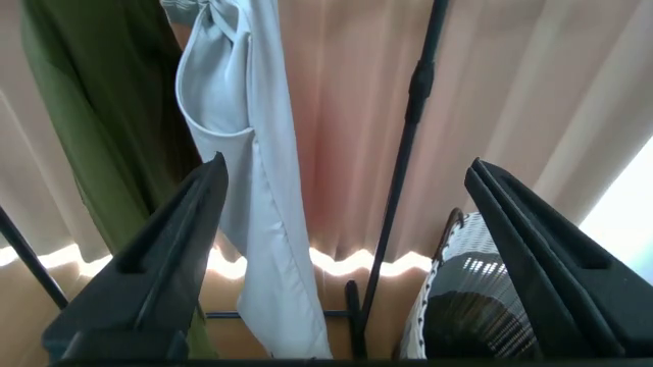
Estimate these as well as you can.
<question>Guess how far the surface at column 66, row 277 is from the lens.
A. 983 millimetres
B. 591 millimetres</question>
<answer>A</answer>
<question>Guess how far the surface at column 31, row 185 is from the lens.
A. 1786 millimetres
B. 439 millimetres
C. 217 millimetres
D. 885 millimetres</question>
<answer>D</answer>
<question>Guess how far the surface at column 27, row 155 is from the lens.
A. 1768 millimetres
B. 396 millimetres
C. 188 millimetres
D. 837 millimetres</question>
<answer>D</answer>
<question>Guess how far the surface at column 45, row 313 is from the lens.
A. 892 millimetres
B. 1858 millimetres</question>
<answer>A</answer>
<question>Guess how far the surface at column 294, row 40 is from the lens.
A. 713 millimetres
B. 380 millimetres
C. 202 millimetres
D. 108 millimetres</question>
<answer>A</answer>
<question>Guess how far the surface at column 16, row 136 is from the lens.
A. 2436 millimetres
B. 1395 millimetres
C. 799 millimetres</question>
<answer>C</answer>
